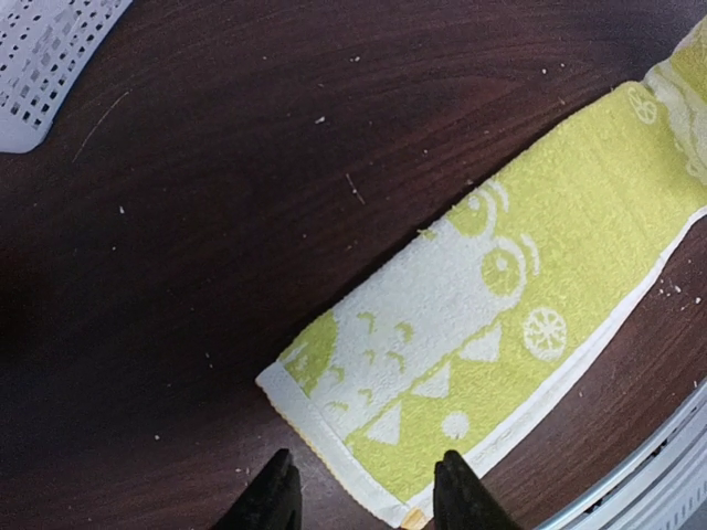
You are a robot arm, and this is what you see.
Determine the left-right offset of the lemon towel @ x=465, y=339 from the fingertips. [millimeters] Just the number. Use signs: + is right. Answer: 51
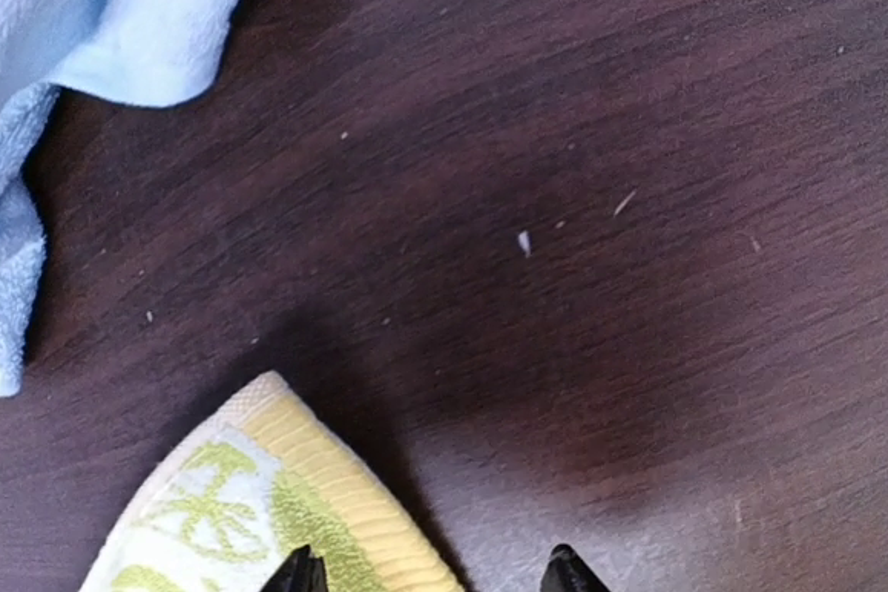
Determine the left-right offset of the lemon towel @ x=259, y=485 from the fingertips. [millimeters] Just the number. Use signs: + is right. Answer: -39
